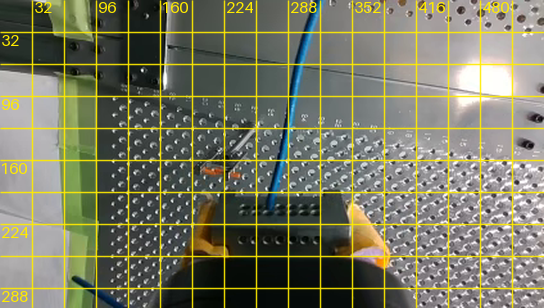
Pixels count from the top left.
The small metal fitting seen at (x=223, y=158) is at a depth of thirty-five centimetres.
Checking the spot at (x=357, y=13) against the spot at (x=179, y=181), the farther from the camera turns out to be the spot at (x=179, y=181).
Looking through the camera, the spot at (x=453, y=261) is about forty-eight centimetres away.
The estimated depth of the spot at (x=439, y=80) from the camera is forty-two centimetres.
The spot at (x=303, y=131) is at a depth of forty-five centimetres.
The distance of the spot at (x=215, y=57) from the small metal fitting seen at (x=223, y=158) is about fifteen centimetres.
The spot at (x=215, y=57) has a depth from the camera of forty-four centimetres.
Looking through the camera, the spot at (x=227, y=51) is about forty-four centimetres away.
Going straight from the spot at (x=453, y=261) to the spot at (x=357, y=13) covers thirty-two centimetres.
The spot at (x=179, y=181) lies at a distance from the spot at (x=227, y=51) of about seventeen centimetres.
